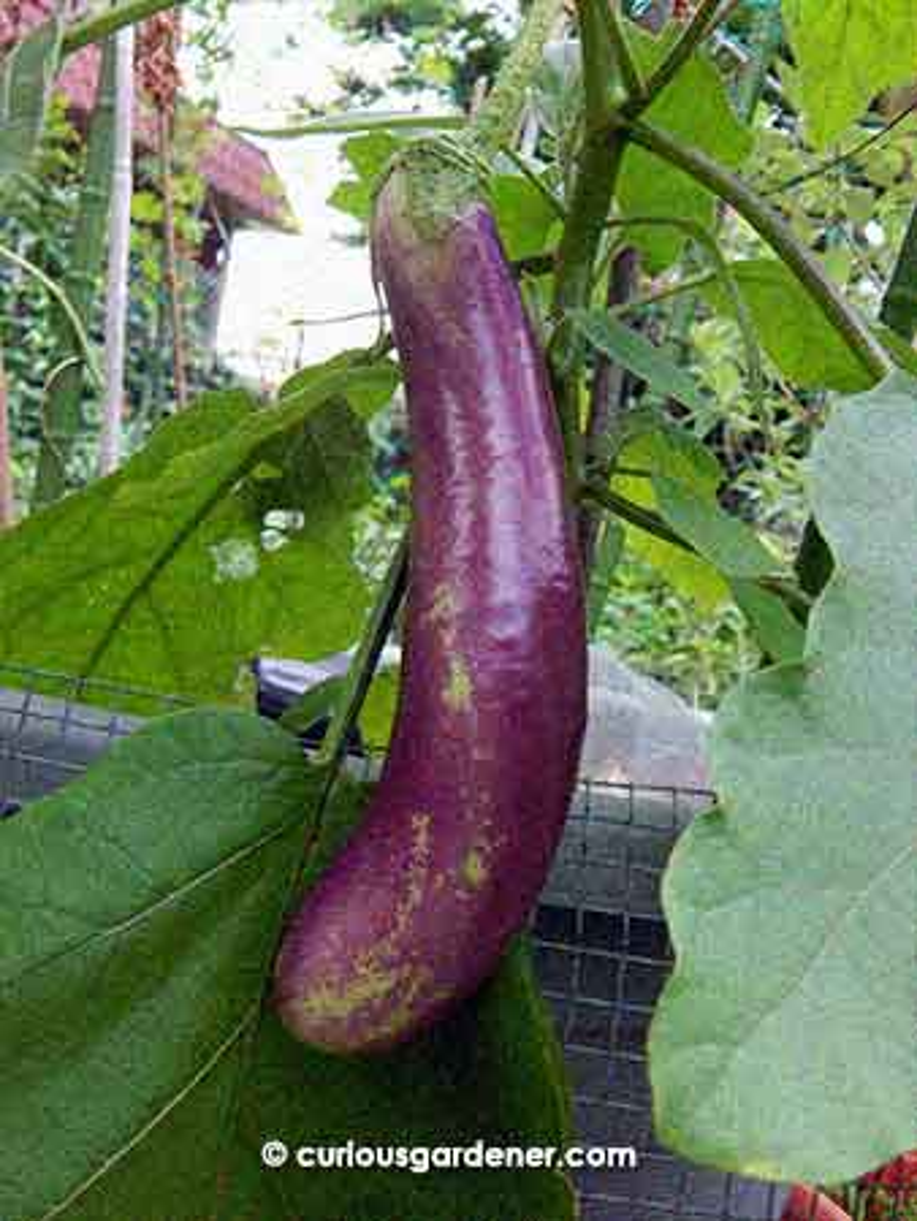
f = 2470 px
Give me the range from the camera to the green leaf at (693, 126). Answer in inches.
Maybe 31.6 inches.
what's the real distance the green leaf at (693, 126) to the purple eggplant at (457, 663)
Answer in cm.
I get 27.4 centimetres.
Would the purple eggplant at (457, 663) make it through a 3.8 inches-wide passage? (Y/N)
Y
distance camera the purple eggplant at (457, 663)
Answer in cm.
Depth: 60.3 centimetres.
